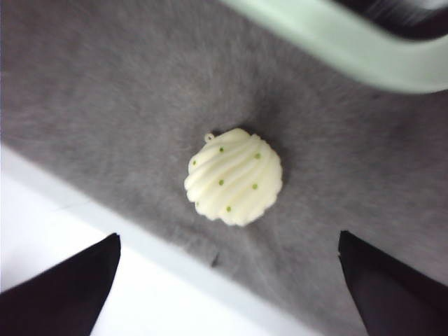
Operator: Does the bun measure less than 110 mm from side to side?
Robot: yes
